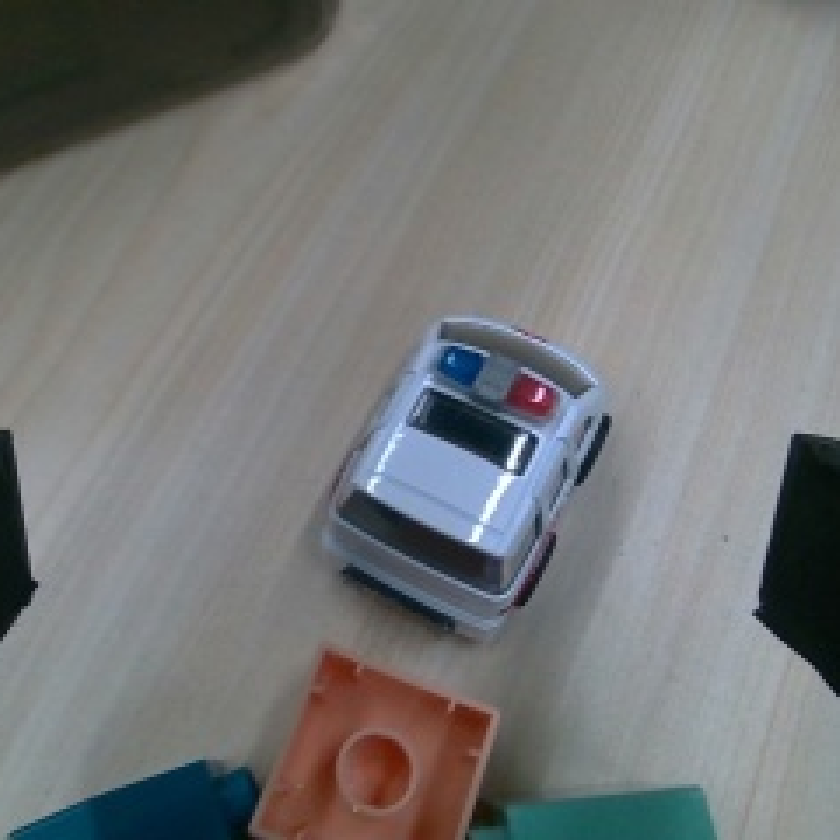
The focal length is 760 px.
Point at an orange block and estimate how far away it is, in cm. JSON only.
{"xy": [379, 761], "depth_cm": 12.6}
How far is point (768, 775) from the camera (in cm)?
14.0
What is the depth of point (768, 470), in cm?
16.5
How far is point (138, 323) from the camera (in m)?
0.189
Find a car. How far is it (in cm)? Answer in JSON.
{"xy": [470, 470], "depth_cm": 13.2}
